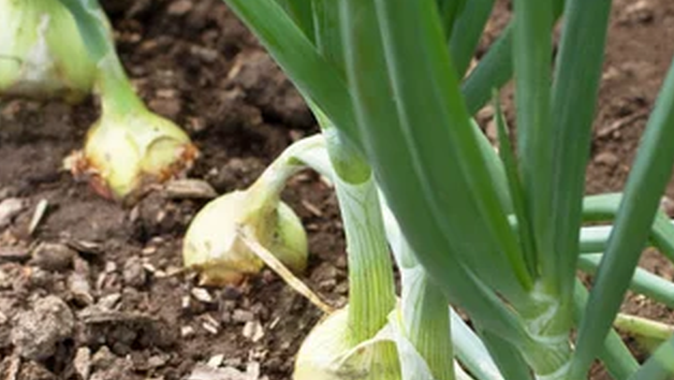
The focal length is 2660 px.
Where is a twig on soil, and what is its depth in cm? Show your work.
Position in the image: (284, 271)
Endpoints: (239, 230), (331, 312)
Span in pixels = √((331 − 239)² + (312 − 230)²) = 123 px
Actual span ≈ 6.1 cm
Distance from the camera = focal length × actual span ÷ span in pixels = 2660 × 6.1 ÷ 123 = 131.9 cm
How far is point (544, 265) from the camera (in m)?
1.000
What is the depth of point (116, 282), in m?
1.363
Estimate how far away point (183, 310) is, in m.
1.346
